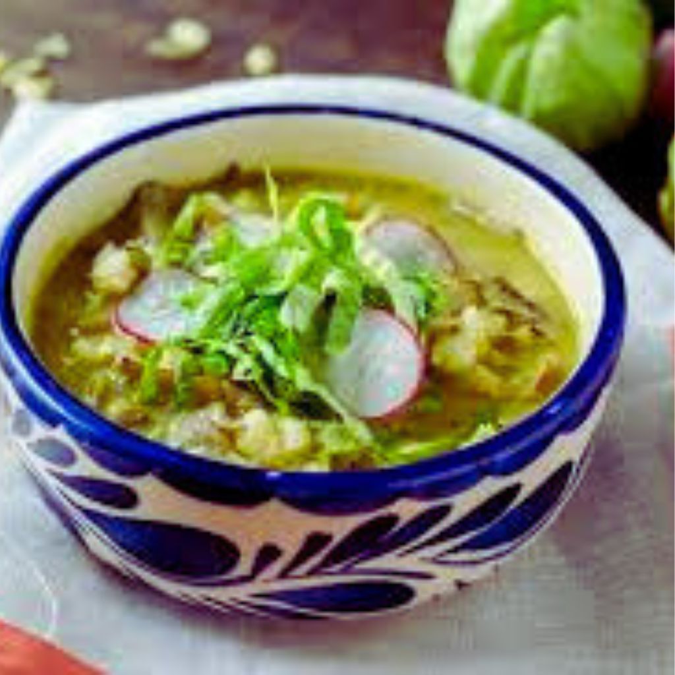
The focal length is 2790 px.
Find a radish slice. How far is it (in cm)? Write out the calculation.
Position in the image: (377, 366)
Edge pixels: (360, 416), (393, 316)
Size in pixels = √((393 - 360)² + (416 - 316)²) = 105 px
Real size ≈ 2.4 cm
Depth = focal length · real size / size in pixels = 2790 · 2.4 / 105 = 63.8 cm
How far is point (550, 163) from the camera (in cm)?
77.5
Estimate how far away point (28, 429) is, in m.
0.618
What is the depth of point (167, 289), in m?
0.663
